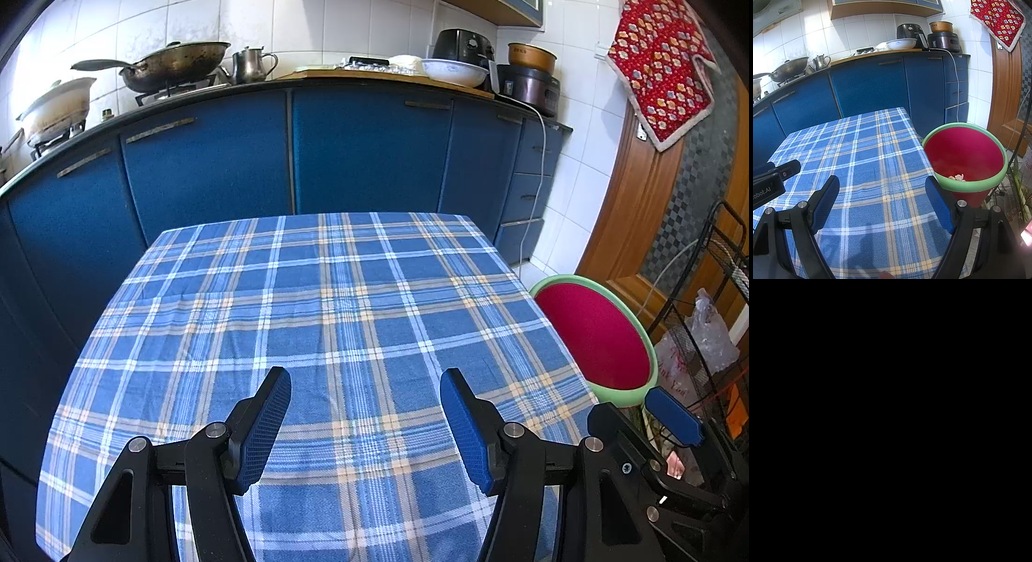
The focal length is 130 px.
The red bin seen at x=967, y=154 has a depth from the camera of 16 inches.
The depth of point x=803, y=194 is 8 inches.
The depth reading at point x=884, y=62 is 27 inches.
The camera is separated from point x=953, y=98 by 43 inches.
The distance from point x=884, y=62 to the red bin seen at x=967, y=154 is 26 inches.
